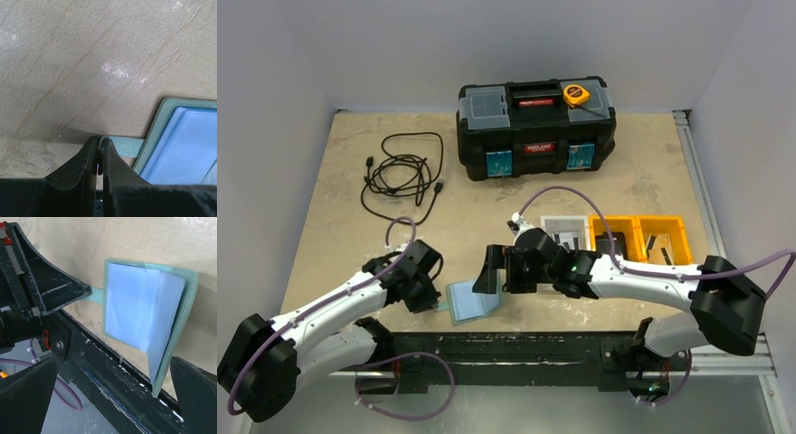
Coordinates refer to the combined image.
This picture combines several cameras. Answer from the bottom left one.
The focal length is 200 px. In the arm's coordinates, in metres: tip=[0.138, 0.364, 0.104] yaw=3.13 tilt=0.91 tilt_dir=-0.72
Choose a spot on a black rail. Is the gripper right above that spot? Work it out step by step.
Black rail: pixel (119, 393)
Spot straight below the gripper: (172, 336)
Error right in the picture: about -0.078 m
Error up in the picture: about -0.108 m
Picture right, in the arm's axes = (cos(yaw), sin(yaw)) = (cos(3.13), sin(3.13)) = (-1.000, 0.012)
Picture up, in the arm's axes = (-sin(yaw), cos(yaw)) = (-0.012, -1.000)
Move = error right * picture right + error up * picture up = -0.078 * (-1.000, 0.012) + (-0.108) * (-0.012, -1.000) = (0.079, 0.107) m
New position = tip + move = (0.138, 0.364) + (0.079, 0.107) = (0.217, 0.471) m
Distance to move = sqrt(0.079^2 + 0.107^2) = 0.133 m
Lined up (within 0.02 m)? 0.133 >= 0.02, so no
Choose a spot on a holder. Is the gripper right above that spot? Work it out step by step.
Holder: pixel (141, 303)
Spot straight below the gripper: (172, 336)
Error right in the picture: about -0.036 m
Error up in the picture: about 0.033 m
Picture right, in the arm's axes = (cos(yaw), sin(yaw)) = (cos(3.13), sin(3.13)) = (-1.000, 0.012)
Picture up, in the arm's axes = (-sin(yaw), cos(yaw)) = (-0.012, -1.000)
Move = error right * picture right + error up * picture up = -0.036 * (-1.000, 0.012) + 0.033 * (-0.012, -1.000) = (0.036, -0.033) m
New position = tip + move = (0.138, 0.364) + (0.036, -0.033) = (0.174, 0.331) m
Distance to move = sqrt(0.036^2 + (-0.033)^2) = 0.049 m
Lined up (within 0.02 m)? 0.049 >= 0.02, so no
